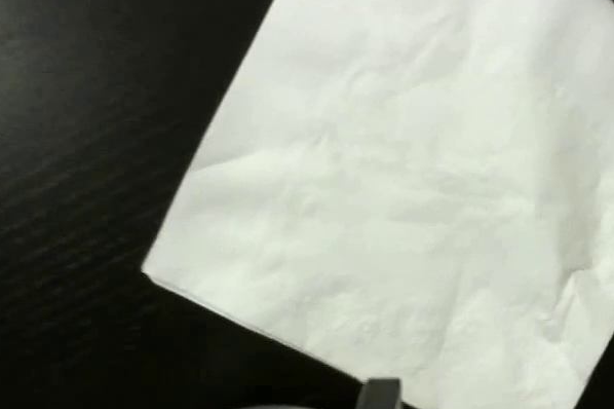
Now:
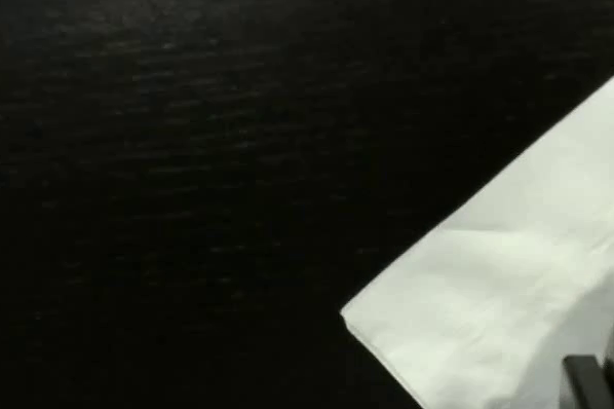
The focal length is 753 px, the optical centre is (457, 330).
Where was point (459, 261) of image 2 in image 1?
[218, 194]
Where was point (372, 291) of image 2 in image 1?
[160, 244]
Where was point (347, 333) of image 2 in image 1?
[155, 286]
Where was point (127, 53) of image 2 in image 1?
out of view
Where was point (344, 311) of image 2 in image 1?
[145, 269]
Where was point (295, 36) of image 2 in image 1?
[17, 63]
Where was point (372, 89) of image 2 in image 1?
[94, 83]
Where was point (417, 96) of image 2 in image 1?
[131, 75]
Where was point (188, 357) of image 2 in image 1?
[36, 357]
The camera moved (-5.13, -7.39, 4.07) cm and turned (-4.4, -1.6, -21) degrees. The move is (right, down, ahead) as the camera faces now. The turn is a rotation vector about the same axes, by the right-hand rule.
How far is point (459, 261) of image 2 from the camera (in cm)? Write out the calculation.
In image 1: (218, 194)
Lens distortion: small
With the camera's turn undone = (218, 194) rotated by (4.4, 1.6, 21) degrees = (312, 61)
Shift in y = 61 - 261 = -200 px
Pixels from centre = 61 - 330 = -269 px
Depth = (focal length × move down - pixels from centre × move ahead) / shift = (753 × (-7.39) - (-269) × 4.07) / (-200) = (-5564.67 - (-1094.83)) / (-200) = -4469.84 / (-200) = 22.3 cm
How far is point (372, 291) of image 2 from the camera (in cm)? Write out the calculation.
In image 1: (160, 244)
Lens distortion: small
With the camera's turn undone = (160, 244) rotated by (4.4, 1.6, 21) degrees = (240, 89)
Shift in y = 89 - 291 = -202 px
Pixels from centre = 89 - 330 = -241 px
Depth = (focal length × move down - pixels from centre × move ahead) / shift = (753 × (-7.39) - (-241) × 4.07) / (-202) = (-5564.67 - (-980.87)) / (-202) = -4583.8 / (-202) = 22.7 cm
